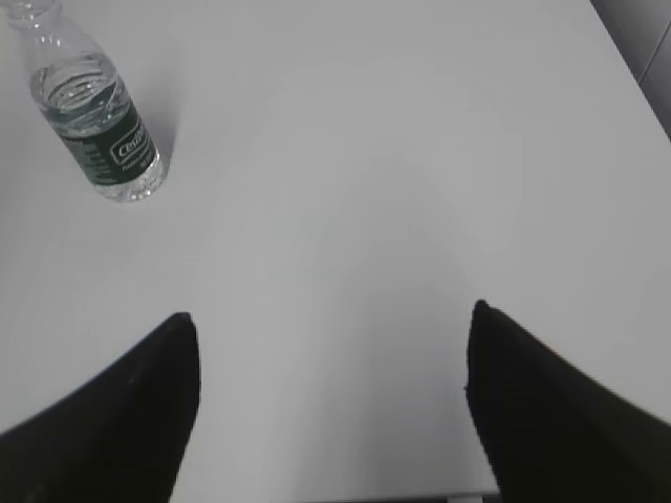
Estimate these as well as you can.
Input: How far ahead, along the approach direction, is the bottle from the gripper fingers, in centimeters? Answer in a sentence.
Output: In the gripper's forward direction, the gap from the tips to the bottle measures 26.9 centimetres.
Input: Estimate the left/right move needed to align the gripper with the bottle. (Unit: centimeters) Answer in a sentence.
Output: Compared with the fingertips, the bottle sits off to the side by 16.1 centimetres to the left.
